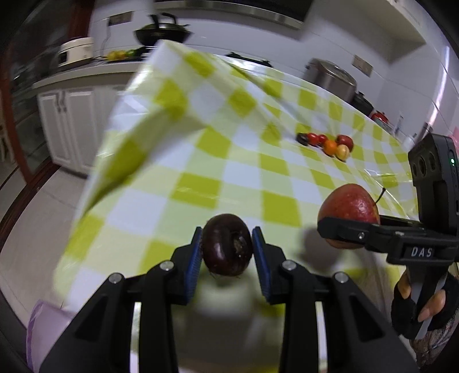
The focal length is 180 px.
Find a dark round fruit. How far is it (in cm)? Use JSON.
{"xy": [227, 244], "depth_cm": 9.9}
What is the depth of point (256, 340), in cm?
10.8
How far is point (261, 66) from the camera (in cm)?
43.3
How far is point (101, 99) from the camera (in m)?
0.59
